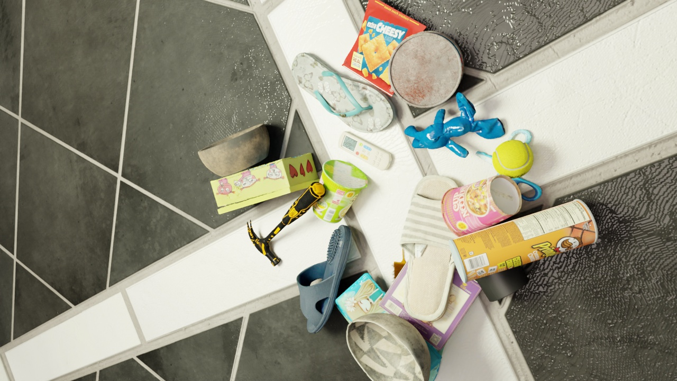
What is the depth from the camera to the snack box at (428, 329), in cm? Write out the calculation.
Opposite edges: (397, 274), (462, 318)
True span across the view ≈ 14.9 cm
Apparent span = √((462 − 397)² + (318 − 274)²) = 78 px
Focal length ≈ 490 px
Depth = focal length × true span ÷ apparent span = 490 × 14.9 ÷ 78 = 93.6 cm
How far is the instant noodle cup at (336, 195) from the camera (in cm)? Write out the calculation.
Opposite edges: (347, 162), (333, 222)
True span across the view ≈ 13.0 cm
Apparent span = √((347 − 333)² + (222 − 162)²) = 62 px
Depth = focal length × true span ÷ apparent span = 490 × 13.0 ÷ 62 = 102.7 cm
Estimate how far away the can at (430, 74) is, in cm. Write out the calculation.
Opposite edges: (425, 31), (425, 108)
True span across the view ≈ 13.9 cm
Apparent span = 108 − 31 = 77 px
Depth = focal length × true span ÷ apparent span = 490 × 13.9 ÷ 77 = 88.5 cm
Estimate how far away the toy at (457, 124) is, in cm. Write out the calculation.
Opposite edges: (404, 131), (504, 133)
True span across the view ≈ 18.0 cm
Apparent span = √((504 − 404)² + (133 − 131)²) = 100 px
Depth = focal length × true span ÷ apparent span = 490 × 18.0 ÷ 100 = 88.2 cm
